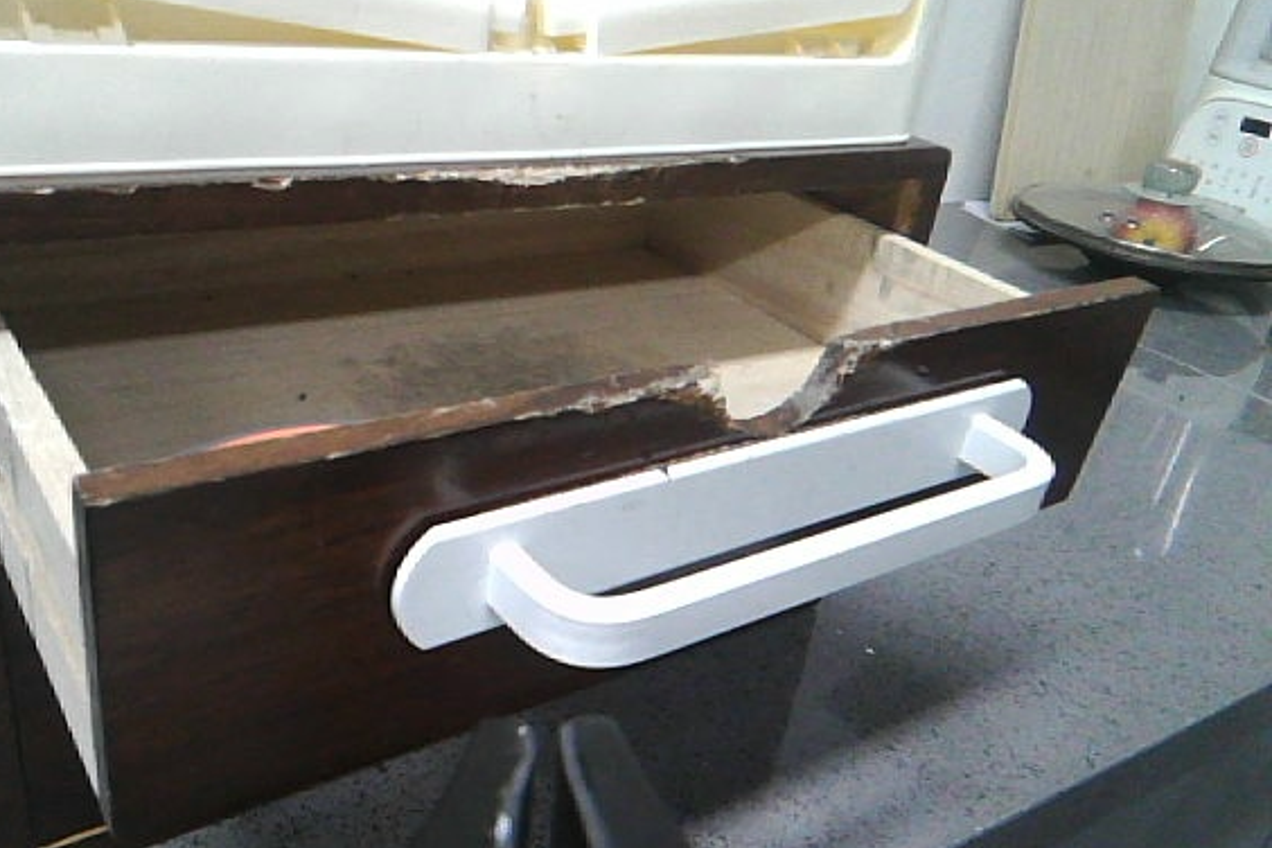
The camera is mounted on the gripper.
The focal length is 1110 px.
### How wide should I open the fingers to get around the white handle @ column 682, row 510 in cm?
3.9

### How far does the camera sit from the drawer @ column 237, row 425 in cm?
33.1

